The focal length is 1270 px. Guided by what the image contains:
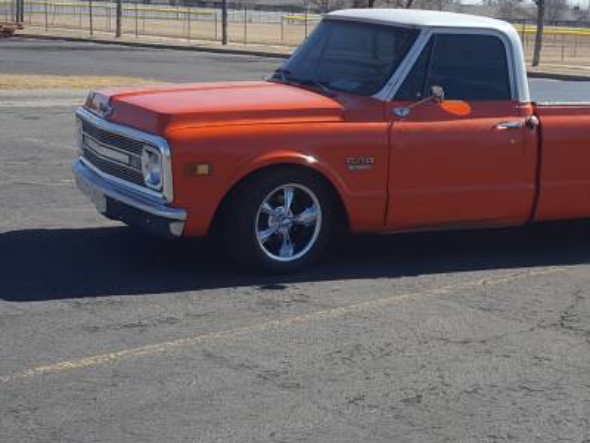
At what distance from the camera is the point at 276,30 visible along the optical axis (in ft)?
247

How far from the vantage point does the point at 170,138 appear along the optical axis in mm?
7657

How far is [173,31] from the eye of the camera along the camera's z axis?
64.3 m

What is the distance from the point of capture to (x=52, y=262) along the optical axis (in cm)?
851

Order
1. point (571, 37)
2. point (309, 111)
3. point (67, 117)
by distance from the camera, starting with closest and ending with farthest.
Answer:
point (309, 111)
point (67, 117)
point (571, 37)

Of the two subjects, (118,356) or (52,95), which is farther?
(52,95)

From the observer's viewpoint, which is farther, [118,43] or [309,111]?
[118,43]

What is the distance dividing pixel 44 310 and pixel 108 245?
1823 mm

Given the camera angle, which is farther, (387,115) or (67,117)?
(67,117)

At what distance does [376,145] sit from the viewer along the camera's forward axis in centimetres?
806

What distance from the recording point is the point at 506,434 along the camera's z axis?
17.7 ft

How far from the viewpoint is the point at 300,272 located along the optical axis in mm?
8165

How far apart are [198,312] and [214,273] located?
3.04 ft

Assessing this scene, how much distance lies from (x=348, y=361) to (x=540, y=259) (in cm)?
292

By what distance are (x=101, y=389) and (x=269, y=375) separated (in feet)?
2.51

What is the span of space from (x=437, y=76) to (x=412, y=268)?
4.25 feet

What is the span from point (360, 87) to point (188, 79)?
1904cm

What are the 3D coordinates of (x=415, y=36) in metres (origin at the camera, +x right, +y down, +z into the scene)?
(0.80, -1.25, 8.49)

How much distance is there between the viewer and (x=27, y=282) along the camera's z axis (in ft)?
26.1

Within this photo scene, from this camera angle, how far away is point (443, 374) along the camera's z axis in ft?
20.4

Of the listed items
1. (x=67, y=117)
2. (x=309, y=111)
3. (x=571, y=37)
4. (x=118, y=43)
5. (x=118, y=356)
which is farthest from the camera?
(x=571, y=37)

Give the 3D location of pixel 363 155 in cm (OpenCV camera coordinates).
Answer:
(43, -41, 803)

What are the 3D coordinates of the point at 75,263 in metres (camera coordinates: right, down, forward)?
(-1.38, 0.26, 8.49)
